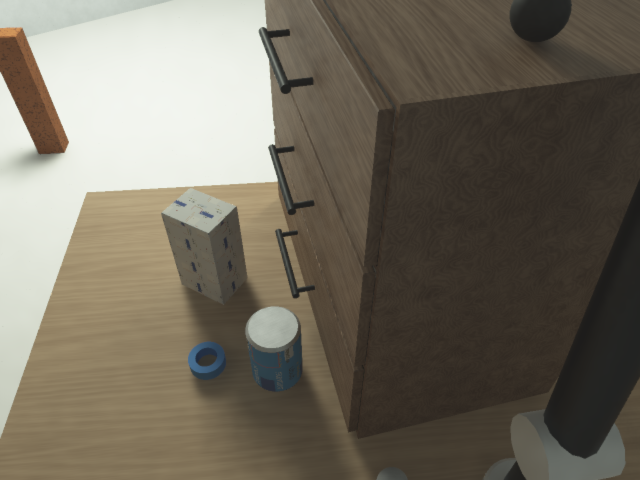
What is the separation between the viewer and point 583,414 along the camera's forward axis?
1.435 ft

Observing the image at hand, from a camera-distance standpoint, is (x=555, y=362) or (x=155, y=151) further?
(x=155, y=151)

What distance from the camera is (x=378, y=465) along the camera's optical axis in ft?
2.18

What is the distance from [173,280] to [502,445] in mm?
570

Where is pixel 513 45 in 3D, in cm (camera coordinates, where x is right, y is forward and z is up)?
(14.8, 39.4, 14.9)

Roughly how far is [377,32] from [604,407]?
0.36 metres

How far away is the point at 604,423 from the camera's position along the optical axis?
0.44 metres

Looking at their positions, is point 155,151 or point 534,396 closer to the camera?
point 534,396

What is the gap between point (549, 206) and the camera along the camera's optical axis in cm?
44.3

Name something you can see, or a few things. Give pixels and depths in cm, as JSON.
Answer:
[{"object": "box", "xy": [206, 244], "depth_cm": 75.1}]

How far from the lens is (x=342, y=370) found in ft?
2.13

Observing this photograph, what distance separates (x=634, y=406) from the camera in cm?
72.3

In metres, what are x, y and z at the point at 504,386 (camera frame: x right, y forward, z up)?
(0.246, 0.686, -0.195)

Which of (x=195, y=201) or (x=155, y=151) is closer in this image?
(x=195, y=201)

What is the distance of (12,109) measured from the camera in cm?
270.8

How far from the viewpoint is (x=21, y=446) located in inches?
26.85

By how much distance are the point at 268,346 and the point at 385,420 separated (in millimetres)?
180

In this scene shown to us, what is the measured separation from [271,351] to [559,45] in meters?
0.47
